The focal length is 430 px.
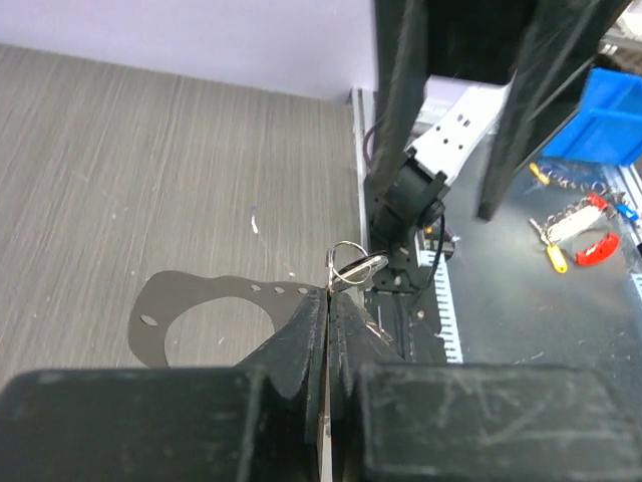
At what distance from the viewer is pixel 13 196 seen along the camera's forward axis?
552 millimetres

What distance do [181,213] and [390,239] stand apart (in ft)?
0.947

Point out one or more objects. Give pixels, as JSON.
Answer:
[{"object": "small silver ring", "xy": [364, 268]}]

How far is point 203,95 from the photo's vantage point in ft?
2.359

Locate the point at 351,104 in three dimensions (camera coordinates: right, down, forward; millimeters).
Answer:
(56, -247, 789)

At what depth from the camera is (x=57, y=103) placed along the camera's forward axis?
0.646 m

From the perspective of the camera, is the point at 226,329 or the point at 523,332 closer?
the point at 226,329

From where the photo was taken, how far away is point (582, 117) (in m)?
0.721

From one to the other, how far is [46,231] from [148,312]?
0.553 feet

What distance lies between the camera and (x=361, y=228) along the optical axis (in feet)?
2.095

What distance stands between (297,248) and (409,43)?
447 millimetres

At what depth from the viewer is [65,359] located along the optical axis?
463mm

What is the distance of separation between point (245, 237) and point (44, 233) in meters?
0.242

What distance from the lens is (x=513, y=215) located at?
71.4 cm

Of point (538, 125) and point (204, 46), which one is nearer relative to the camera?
point (538, 125)

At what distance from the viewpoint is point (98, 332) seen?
48.5 centimetres

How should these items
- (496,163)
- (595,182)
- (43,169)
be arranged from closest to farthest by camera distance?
(496,163) → (43,169) → (595,182)

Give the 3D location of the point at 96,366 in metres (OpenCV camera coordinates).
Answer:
(-0.240, 0.134, 0.466)
